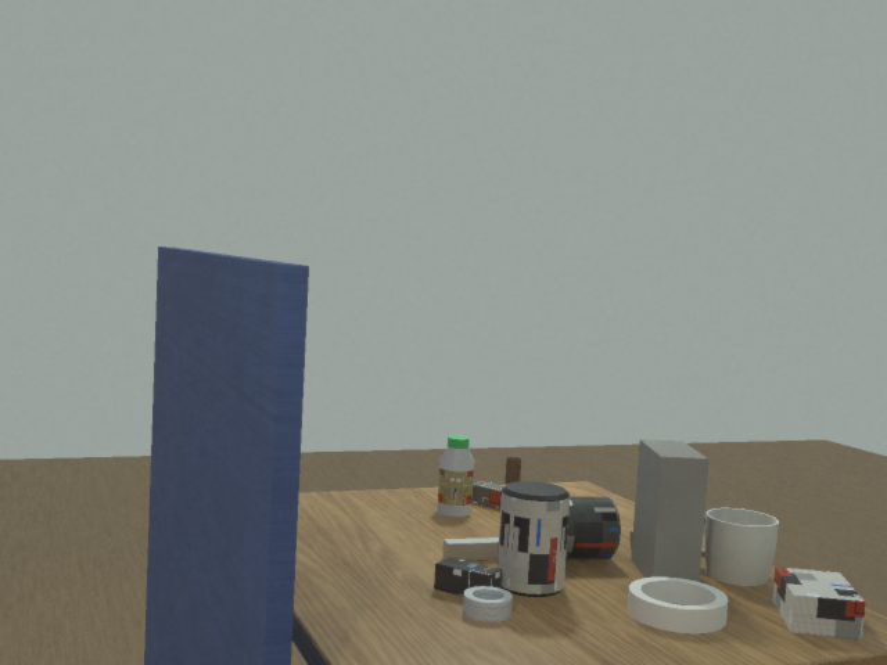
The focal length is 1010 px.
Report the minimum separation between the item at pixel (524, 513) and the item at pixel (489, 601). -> 3.9 cm.
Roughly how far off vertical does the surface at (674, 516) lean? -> 0 degrees.
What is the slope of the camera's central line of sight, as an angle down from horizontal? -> 5 degrees.
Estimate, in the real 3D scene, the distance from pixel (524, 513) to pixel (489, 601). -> 11.0 cm.
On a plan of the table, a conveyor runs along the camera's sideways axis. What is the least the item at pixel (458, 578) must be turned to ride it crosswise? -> 60 degrees.
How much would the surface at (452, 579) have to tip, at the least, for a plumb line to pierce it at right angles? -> 90 degrees.
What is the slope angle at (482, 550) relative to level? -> 89 degrees.
